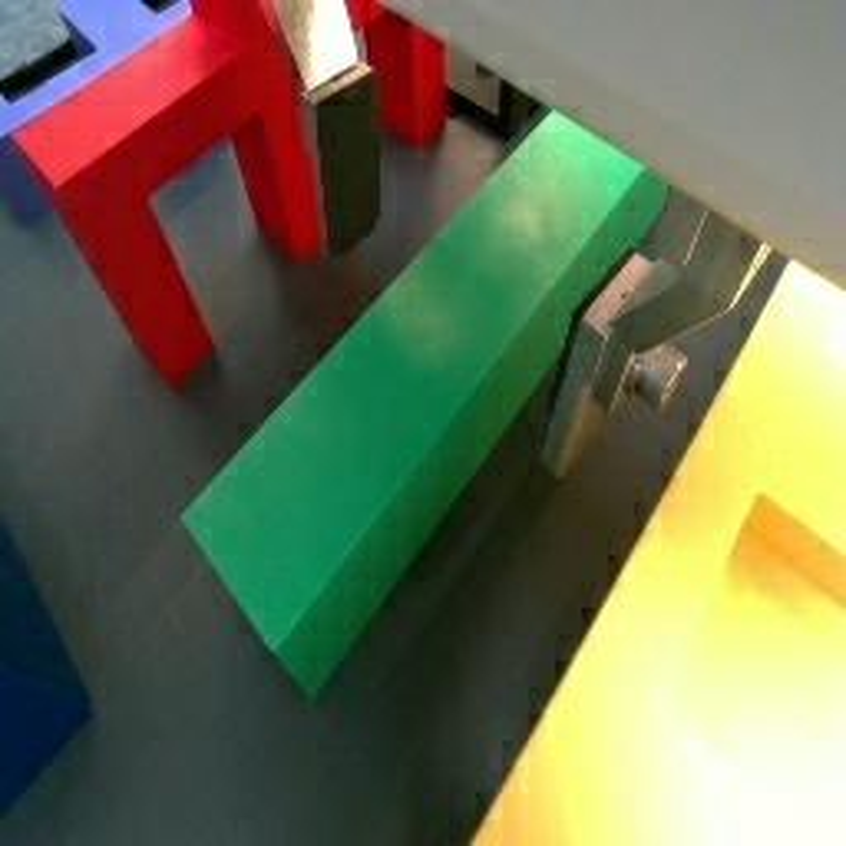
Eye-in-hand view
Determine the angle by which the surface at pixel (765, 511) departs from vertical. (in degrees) 8 deg.
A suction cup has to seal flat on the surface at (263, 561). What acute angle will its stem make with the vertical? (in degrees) 0 deg.
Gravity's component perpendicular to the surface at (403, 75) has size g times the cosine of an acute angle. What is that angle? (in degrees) 90 deg.
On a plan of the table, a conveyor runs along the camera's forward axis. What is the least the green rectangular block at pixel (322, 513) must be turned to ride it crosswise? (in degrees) 48 deg.
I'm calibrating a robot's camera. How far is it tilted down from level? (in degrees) 56 deg.
